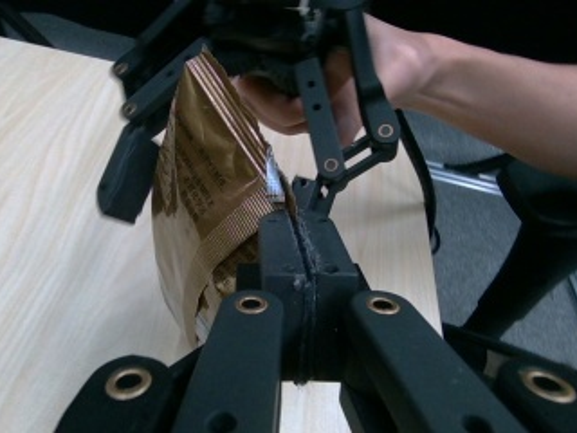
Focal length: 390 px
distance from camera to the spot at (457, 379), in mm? ~55 millimetres.
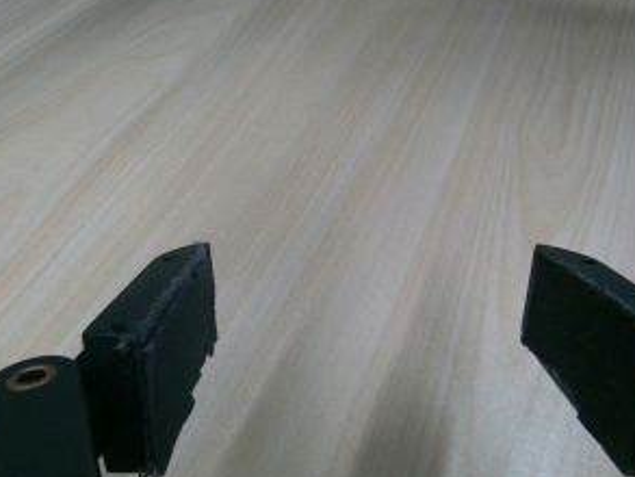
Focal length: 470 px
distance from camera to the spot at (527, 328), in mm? ~98 millimetres.
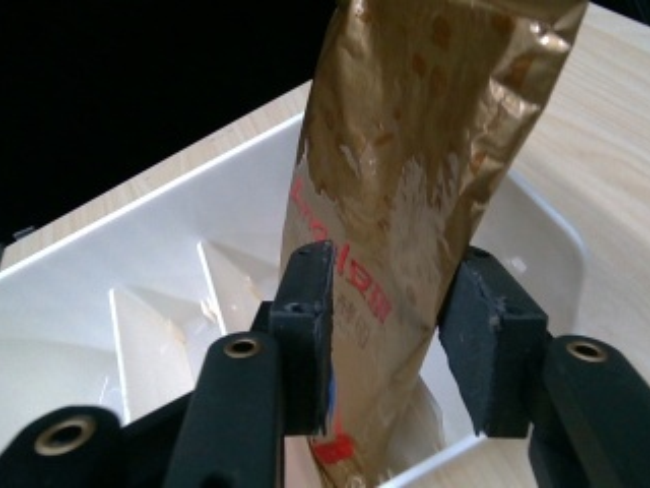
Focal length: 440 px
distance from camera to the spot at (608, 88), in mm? ~273 millimetres.
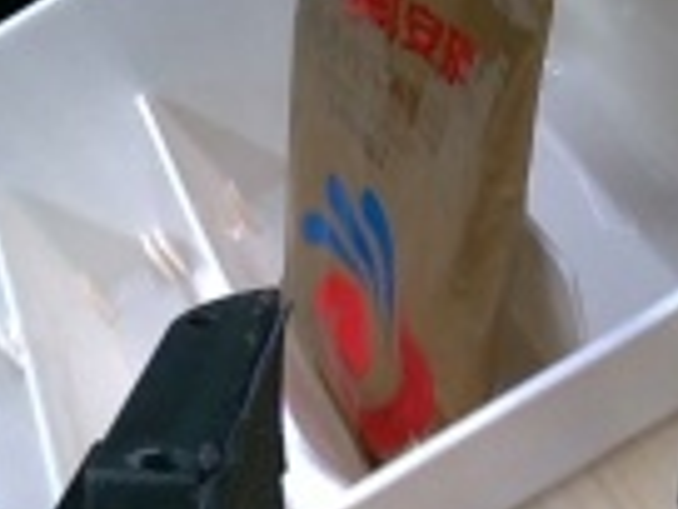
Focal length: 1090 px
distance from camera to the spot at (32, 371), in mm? ~234 millimetres.
